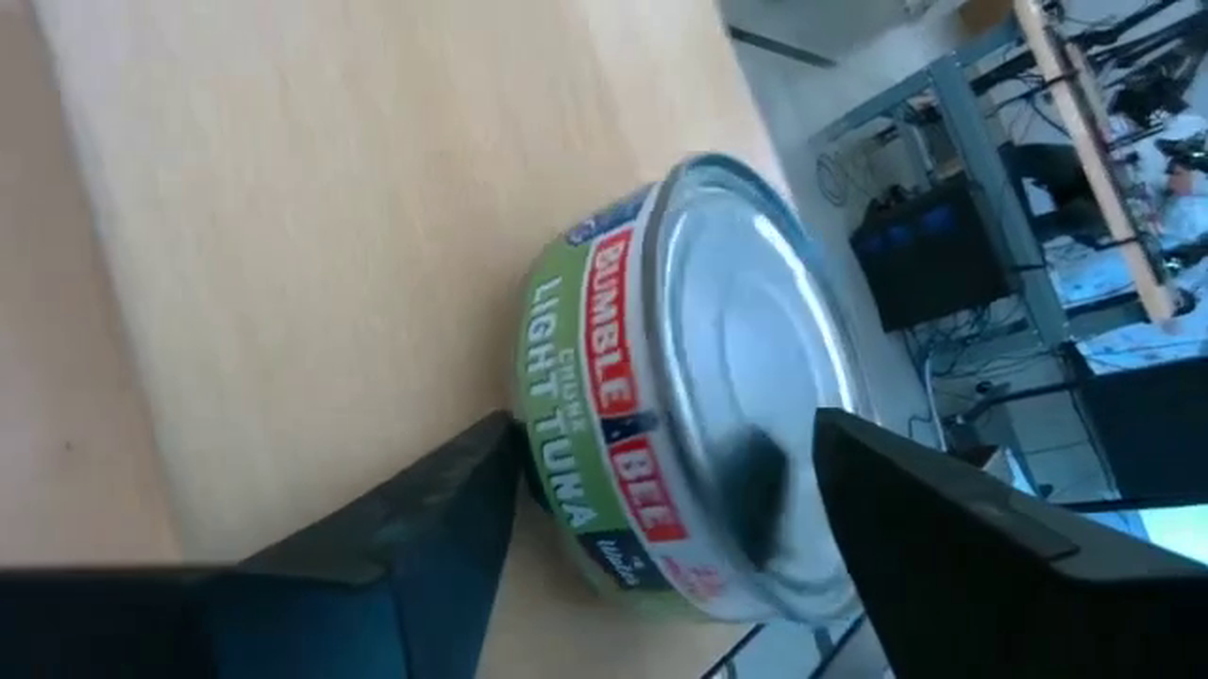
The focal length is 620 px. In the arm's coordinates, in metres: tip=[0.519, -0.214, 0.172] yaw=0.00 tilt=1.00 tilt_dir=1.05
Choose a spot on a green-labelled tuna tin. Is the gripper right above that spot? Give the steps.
Green-labelled tuna tin: at (661, 380)
Where the gripper would land: (668, 445)
Offset right in the image ≈ -0.020 m
Offset up in the image ≈ 0.001 m
Image right, in the arm's axes = (cos(yaw), sin(yaw)) = (cos(0.00), sin(0.00)) = (1.000, 0.000)
Image up, in the arm's axes = (-sin(yaw), cos(yaw)) = (0.000, 1.000)
Move = offset right × image right + offset up × image up = -0.020 × (1.000, 0.000) + 0.001 × (0.000, 1.000) = (-0.020, 0.001) m
Target = tip + move = (0.519, -0.214) + (-0.020, 0.001) = (0.499, -0.213) m
Distance to move = √((-0.020)² + 0.001²) = 0.02002 m
Lined up (within 0.02 m)? 0.02002 ≥ 0.02, so no
